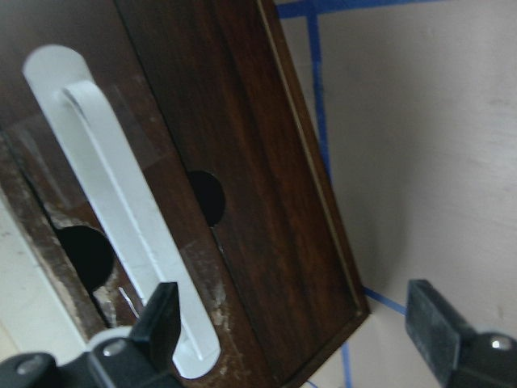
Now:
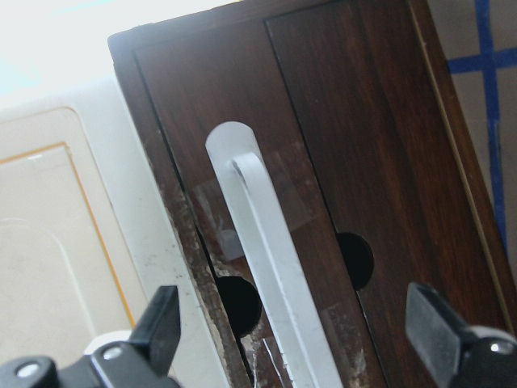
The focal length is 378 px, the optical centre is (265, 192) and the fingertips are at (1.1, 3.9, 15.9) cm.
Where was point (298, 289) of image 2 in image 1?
[154, 226]
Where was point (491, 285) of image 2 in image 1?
[322, 210]
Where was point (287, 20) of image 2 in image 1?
out of view
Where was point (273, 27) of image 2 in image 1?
out of view
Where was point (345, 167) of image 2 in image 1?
[190, 104]
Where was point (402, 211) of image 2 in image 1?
[246, 147]
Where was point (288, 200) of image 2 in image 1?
[133, 138]
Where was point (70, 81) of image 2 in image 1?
out of view
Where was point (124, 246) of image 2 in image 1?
out of view
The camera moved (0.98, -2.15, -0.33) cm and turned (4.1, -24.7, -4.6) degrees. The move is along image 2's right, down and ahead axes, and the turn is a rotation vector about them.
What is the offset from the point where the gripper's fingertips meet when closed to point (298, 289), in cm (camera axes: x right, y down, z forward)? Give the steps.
Same point in image 1: (154, 226)
Lens distortion: small
Corrected for the turn = (154, 226) rotated by (-4.1, 24.7, 4.6) degrees = (317, 250)
Parallax in y = 250 − 289 = -39 px
Pixels from centre = 250 − 192 = 58 px
Depth = (focal length × move down − pixels from centre × move ahead) / parallax = (378 × (-2.15) − 58 × (-0.33)) / (-39) = (-812.7 − (-19.14)) / (-39) = -793.56 / (-39) = 20.3 cm
Right of the camera = (x − centre x) × depth / focal length = (298 − 265) × 20.3 / 378 = 1.8 cm
Down from the camera = (y − centre y) × depth / focal length = (289 − 192) × 20.3 / 378 = 5.2 cm
From the fingertips = (right, down, depth) − fingertips = (1.8, 5.2, 20.3) − (1.1, 3.9, 15.9) = (0.7, 1.3, 4.4) cm
Between the fingers? no
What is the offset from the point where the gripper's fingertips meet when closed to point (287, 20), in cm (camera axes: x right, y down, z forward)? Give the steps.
Same point in image 1: out of view, so can't triangulate
Depth by eye ≈ 23.4 cm
Right of the camera = (x − centre x) × depth / focal length = (287 − 265) × 23.4 / 378 = 1.4 cm
Down from the camera = (y − centre y) × depth / focal length = (20 − 192) × 23.4 / 378 = -10.6 cm
From the fingertips = (right, down, depth) − fingertips = (1.4, -10.6, 23.4) − (1.1, 3.9, 15.9) = (0.3, -14.5, 7.5) cm
Between the fingers? no
